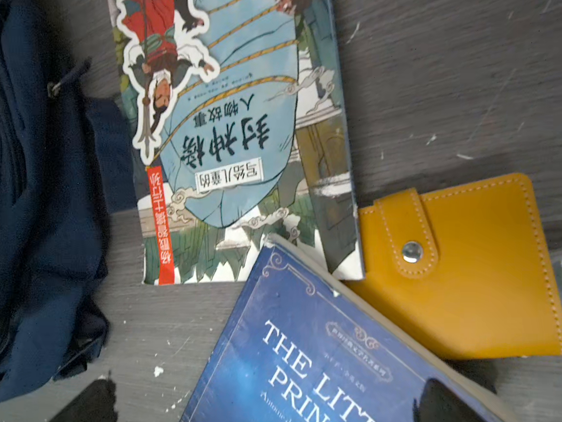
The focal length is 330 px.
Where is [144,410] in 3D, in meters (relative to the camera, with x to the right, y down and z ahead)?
(-0.118, 0.162, 0.284)

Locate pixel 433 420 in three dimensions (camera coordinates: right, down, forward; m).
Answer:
(0.042, 0.054, 0.092)

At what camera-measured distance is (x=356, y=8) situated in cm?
18.8

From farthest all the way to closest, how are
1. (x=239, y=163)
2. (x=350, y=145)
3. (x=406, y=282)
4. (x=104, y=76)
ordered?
1. (x=104, y=76)
2. (x=239, y=163)
3. (x=350, y=145)
4. (x=406, y=282)

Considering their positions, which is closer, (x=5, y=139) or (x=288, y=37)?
(x=288, y=37)

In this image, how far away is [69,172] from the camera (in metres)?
0.28

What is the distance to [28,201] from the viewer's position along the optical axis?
253 mm

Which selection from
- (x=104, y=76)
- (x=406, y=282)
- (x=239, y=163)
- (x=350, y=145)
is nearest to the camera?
(x=406, y=282)

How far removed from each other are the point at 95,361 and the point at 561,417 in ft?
1.13

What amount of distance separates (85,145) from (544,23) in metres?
0.32

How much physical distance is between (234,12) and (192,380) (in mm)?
255

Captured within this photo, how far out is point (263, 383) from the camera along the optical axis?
0.689 feet

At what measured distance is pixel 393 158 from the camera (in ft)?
0.61

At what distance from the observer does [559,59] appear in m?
0.15

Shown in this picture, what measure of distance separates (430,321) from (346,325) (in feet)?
0.14

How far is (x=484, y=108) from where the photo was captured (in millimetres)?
164

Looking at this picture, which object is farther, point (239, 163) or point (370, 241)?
point (239, 163)

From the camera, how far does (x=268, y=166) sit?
215mm

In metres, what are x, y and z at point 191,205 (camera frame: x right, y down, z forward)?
(-0.068, -0.004, 0.245)

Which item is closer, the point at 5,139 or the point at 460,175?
the point at 460,175

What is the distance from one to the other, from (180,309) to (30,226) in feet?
0.45

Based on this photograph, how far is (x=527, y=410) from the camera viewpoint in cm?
16.6

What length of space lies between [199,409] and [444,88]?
24.8 cm
